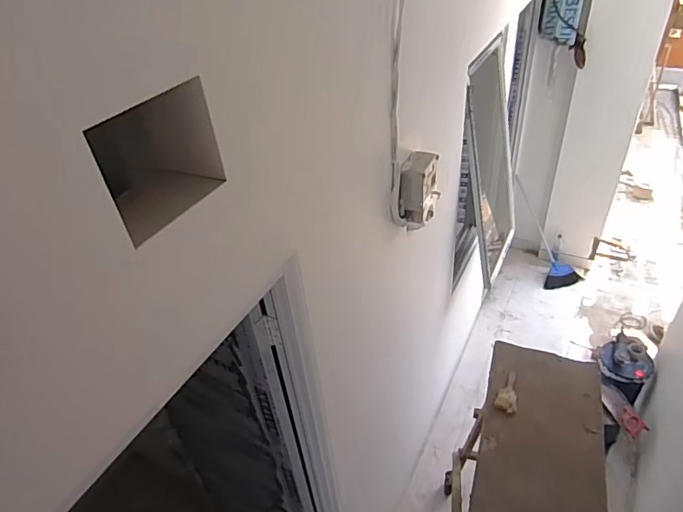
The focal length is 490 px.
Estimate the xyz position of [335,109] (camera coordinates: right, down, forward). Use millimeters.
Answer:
(-12, -393, 1321)

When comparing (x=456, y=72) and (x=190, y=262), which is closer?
(x=190, y=262)

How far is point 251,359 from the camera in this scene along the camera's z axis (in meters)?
1.25

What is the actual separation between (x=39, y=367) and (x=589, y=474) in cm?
153.3

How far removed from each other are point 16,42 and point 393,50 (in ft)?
3.09

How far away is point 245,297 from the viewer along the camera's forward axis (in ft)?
3.13

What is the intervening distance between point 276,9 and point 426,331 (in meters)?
1.82

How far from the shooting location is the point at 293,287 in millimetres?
1098

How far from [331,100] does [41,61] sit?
33.28 inches

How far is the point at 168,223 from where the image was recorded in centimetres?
71.8

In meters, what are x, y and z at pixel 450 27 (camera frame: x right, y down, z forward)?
(0.424, -0.884, 1.891)

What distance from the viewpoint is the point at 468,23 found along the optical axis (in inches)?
74.78

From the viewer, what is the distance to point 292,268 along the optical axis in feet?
3.50

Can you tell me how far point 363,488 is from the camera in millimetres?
2312

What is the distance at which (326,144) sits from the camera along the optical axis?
4.500 feet

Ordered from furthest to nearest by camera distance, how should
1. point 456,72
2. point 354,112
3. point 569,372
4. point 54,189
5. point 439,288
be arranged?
point 439,288 > point 456,72 > point 569,372 > point 354,112 > point 54,189

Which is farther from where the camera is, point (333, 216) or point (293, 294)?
point (333, 216)

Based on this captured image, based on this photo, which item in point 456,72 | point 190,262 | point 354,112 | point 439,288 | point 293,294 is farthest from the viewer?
point 439,288

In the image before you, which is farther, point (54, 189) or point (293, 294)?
point (293, 294)

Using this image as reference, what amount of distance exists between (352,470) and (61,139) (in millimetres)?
1981

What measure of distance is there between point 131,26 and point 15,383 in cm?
43.3

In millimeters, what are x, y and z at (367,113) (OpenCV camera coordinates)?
(73, -392, 1354)

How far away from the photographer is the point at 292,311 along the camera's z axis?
44.33 inches
